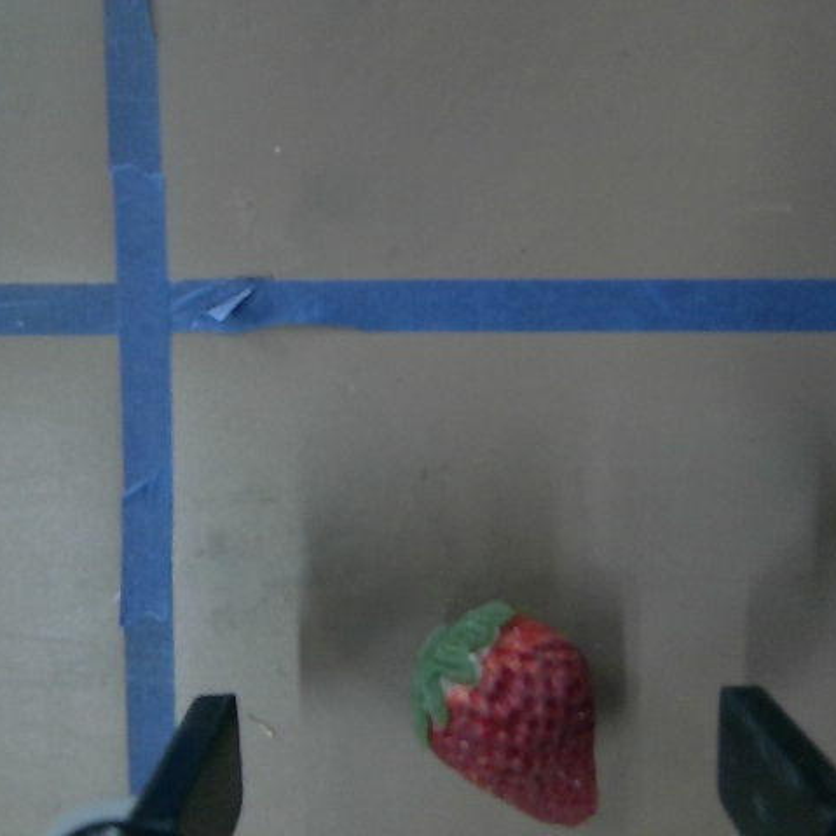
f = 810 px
State the lateral offset of the strawberry seen at (x=505, y=709) with respect to the gripper tips. Measure in cm. Format: JSON Positive means right.
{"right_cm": 0.3}
on the wrist cam picture how far up or down is the strawberry seen at (x=505, y=709) from where the fingers aim
Measure in cm. Format: JSON Count down as positive.
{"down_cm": -1.3}
